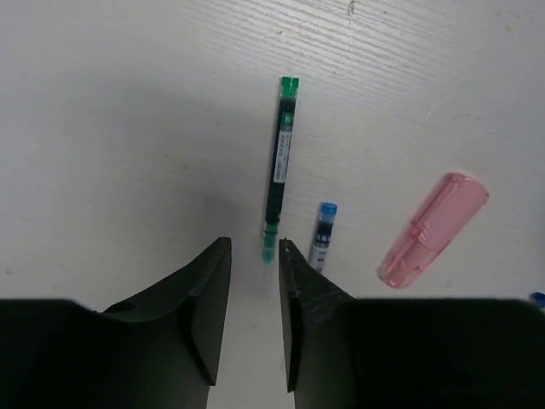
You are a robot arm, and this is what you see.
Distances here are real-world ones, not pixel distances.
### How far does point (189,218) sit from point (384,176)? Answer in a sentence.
Measured in 3D, the distance from point (384,176) to point (189,218) is 125 mm.

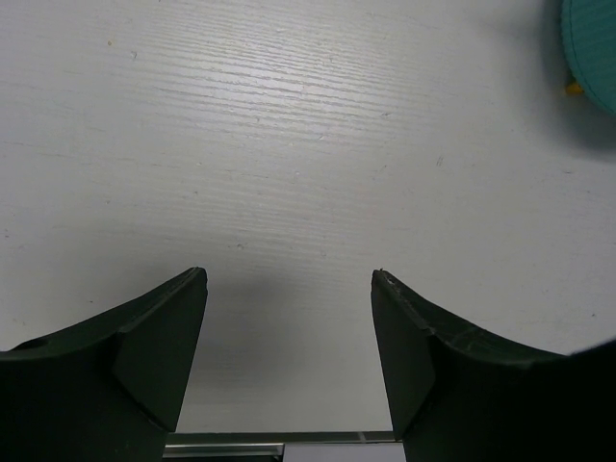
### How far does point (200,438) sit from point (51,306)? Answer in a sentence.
Measured in 3D, the distance from point (51,306) to point (200,438) is 131 mm.

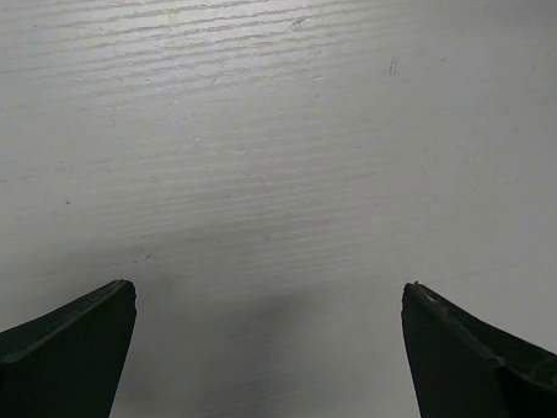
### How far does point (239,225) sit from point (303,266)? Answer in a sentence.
Measured in 3D, the distance from point (303,266) to point (239,225) is 38 mm.

